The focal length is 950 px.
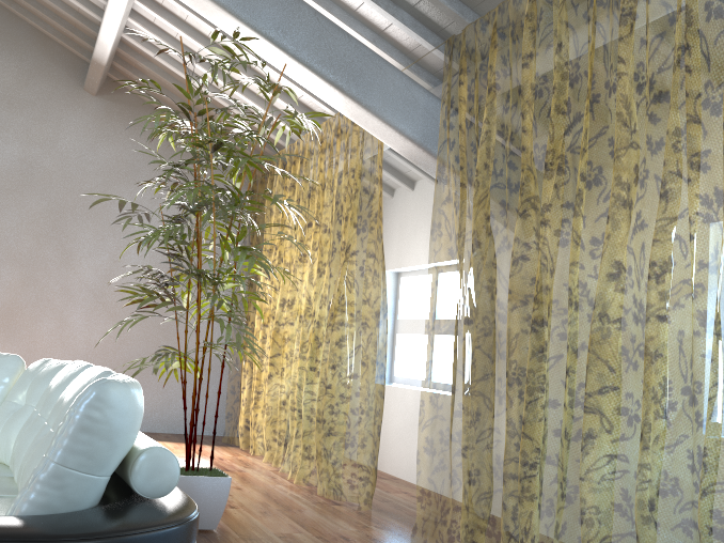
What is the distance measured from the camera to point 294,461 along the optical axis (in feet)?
70.0

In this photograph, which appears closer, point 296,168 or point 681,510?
point 681,510

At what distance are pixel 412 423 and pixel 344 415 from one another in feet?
40.9

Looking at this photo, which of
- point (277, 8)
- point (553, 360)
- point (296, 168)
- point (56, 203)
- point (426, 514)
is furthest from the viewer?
point (296, 168)

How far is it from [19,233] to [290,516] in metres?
4.87

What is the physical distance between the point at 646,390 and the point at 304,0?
25.5 feet

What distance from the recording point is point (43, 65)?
8.89 meters

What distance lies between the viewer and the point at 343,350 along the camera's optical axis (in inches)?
785

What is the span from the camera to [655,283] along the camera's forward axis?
1281cm

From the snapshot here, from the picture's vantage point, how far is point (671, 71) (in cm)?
907

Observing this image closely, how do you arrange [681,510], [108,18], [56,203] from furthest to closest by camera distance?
[56,203] > [681,510] > [108,18]

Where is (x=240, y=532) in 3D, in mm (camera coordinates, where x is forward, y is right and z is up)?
(4582, -588, -1264)

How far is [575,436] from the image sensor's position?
9.21 meters

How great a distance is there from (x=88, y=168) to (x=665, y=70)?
217 inches

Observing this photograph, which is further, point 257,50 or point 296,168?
point 296,168

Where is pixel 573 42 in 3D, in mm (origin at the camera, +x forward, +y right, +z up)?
(9546, 2106, 2284)

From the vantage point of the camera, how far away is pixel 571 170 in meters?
9.67

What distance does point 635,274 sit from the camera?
24.1 feet

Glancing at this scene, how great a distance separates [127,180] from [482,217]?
307 inches

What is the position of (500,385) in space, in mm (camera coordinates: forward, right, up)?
(9294, 1332, -1099)

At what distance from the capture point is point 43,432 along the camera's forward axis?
108 inches

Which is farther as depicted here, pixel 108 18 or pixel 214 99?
pixel 214 99

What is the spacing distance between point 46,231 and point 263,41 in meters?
4.59
